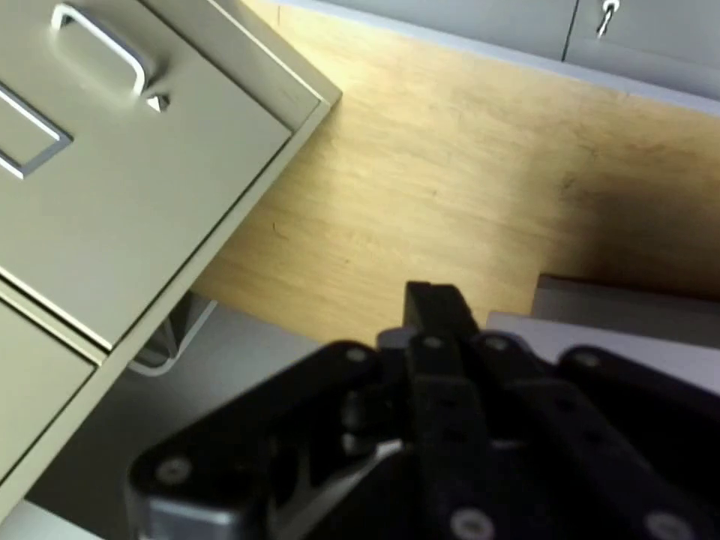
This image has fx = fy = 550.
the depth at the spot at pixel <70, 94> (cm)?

about 41.3 centimetres

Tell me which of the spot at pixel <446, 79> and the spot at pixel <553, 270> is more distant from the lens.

the spot at pixel <553, 270>

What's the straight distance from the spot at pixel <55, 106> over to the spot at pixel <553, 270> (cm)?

about 57.9 centimetres

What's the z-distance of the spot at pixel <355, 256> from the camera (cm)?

about 81.2 centimetres

